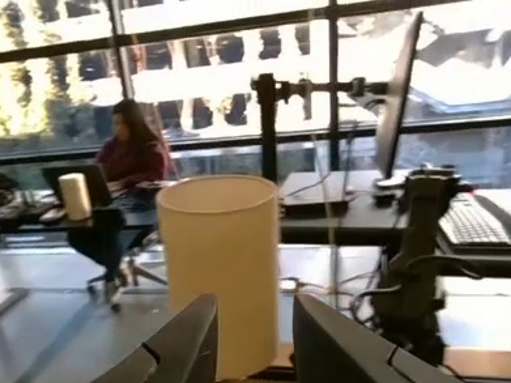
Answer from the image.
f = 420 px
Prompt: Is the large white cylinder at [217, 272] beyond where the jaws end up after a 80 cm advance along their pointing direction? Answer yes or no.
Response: no

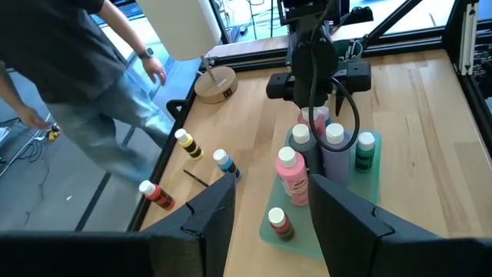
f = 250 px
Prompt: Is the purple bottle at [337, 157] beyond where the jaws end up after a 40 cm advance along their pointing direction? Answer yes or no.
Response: no

